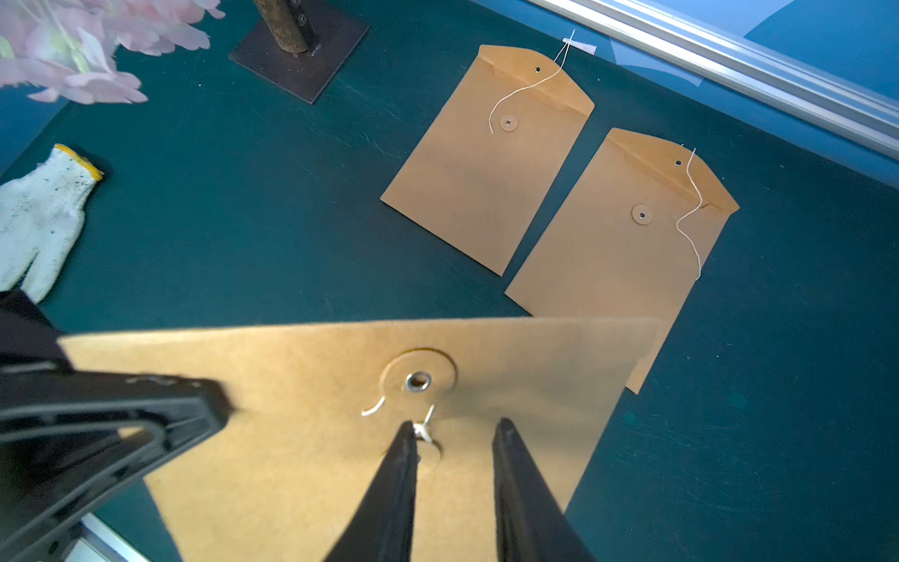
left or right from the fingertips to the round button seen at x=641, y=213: Right
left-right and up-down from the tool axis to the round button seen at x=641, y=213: 9.1 inches to the right; 1.4 inches down
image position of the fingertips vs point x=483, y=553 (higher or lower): Higher
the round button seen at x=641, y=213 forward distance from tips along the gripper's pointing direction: 12.2 inches
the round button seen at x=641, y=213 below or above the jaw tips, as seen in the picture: Above
